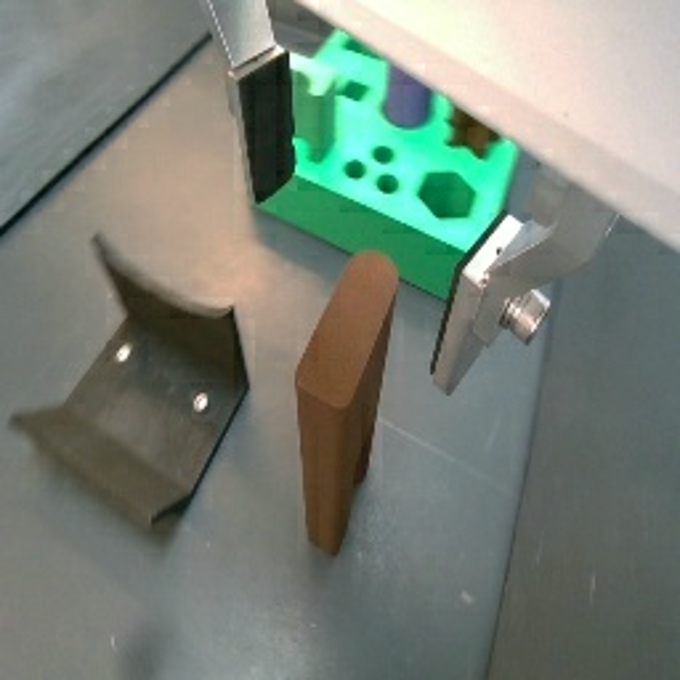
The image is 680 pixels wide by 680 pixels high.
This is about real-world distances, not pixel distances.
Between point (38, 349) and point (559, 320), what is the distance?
1.435ft

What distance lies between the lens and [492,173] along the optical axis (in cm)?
37.3

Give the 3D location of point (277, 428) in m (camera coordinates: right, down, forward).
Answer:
(-0.041, 0.050, 0.313)

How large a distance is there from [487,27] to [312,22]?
0.588m

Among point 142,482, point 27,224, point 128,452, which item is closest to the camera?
point 142,482

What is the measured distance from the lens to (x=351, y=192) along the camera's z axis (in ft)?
1.176

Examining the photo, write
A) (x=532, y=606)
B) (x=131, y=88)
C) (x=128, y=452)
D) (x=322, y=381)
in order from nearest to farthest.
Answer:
(x=322, y=381), (x=532, y=606), (x=128, y=452), (x=131, y=88)

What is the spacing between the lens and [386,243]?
0.364 m

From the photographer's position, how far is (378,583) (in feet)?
0.872

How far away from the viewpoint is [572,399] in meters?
0.295

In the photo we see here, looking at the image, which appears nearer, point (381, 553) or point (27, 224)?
point (381, 553)

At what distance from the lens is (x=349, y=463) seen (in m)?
0.195

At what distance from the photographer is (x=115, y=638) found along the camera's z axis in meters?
0.249

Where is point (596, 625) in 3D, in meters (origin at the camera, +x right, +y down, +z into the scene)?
(0.137, 0.111, 0.212)

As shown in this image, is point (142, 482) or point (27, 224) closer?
point (142, 482)

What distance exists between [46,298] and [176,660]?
10.44 inches

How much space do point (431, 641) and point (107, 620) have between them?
0.200 metres

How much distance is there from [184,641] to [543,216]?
26.2 centimetres

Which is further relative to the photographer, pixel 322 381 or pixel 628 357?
pixel 628 357

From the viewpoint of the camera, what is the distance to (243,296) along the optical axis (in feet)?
1.216

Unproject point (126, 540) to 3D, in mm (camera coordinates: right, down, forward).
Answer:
(-138, 101, 275)

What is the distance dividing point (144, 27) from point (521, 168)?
1.554ft

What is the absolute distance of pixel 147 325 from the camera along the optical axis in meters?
0.338
